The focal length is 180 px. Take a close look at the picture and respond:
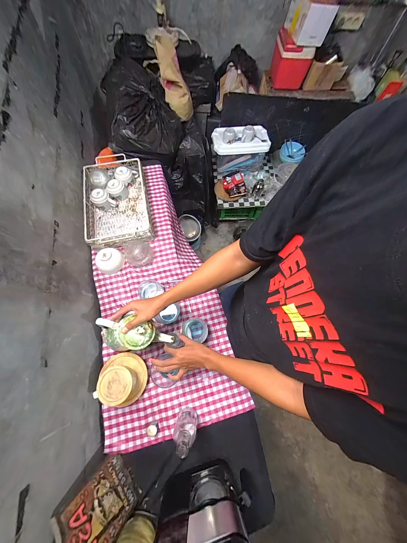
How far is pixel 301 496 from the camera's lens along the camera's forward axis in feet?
3.409

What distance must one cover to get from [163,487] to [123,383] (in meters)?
0.337

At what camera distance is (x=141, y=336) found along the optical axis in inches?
19.52

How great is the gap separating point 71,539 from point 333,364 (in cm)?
63.8

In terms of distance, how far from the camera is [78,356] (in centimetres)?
57.8

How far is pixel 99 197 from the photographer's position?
0.812 metres

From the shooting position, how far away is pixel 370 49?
1.273 metres

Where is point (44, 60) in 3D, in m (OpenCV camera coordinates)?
(-0.642, -0.853, 0.739)

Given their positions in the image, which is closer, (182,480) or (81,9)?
(182,480)

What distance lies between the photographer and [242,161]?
1343 millimetres

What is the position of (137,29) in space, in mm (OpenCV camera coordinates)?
(-383, -1396, 1052)

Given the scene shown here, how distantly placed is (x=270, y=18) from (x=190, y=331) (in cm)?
200.0

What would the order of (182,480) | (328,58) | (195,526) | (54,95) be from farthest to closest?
(328,58), (54,95), (182,480), (195,526)

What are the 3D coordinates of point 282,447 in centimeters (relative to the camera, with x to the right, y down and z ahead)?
(50.7, 112.5, 117.0)

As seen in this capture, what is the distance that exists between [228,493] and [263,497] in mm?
143

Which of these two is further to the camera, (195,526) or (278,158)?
(278,158)

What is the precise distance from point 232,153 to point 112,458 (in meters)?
1.629

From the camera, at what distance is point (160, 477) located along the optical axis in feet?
1.847

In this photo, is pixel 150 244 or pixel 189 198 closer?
pixel 150 244

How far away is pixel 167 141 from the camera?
976 millimetres

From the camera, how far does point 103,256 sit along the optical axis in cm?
70.9

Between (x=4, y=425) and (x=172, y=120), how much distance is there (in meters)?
1.313

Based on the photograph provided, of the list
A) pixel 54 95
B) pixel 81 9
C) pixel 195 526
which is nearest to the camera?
pixel 195 526
